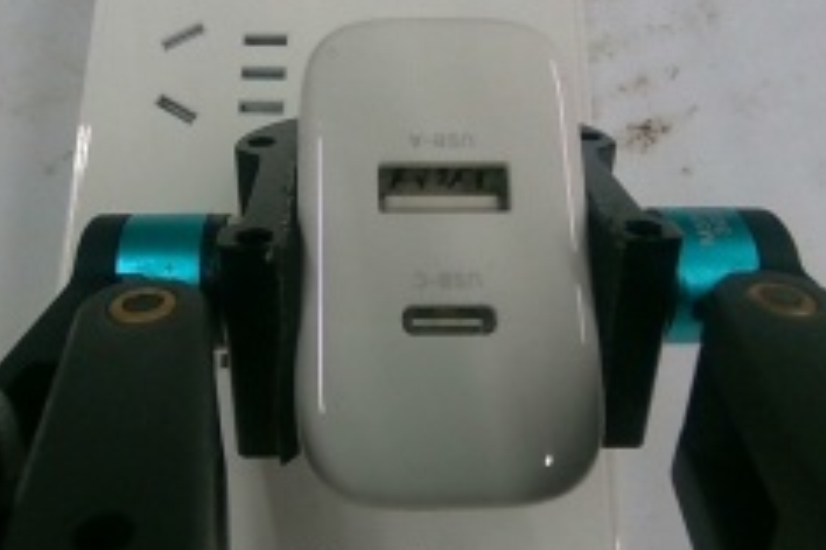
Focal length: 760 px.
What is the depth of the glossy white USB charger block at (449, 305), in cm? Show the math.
Physical size ≈ 6.2 cm
Endpoints: (449, 19), (449, 506)
Size in the image = 506 - 19 = 487 px
Distance from the camera = focal length · physical size / size in the image = 760 · 6.2 / 487 = 9.7 cm
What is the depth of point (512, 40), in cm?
10.4
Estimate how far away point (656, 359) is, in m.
0.088
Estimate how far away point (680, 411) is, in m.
0.136
